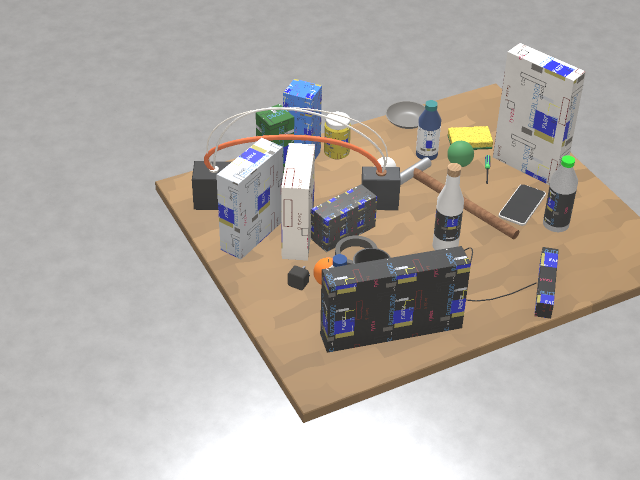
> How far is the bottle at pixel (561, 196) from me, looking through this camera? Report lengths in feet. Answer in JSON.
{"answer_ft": 9}
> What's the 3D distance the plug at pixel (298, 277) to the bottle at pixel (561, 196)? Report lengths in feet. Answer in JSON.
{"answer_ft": 2}
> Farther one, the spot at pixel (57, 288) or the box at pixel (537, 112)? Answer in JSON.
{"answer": "spot at pixel (57, 288)"}
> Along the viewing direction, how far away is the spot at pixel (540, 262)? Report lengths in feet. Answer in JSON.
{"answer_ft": 9}
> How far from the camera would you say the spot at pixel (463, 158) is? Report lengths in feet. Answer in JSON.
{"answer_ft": 10}
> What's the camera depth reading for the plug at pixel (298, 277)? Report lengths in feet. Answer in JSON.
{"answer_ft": 9}
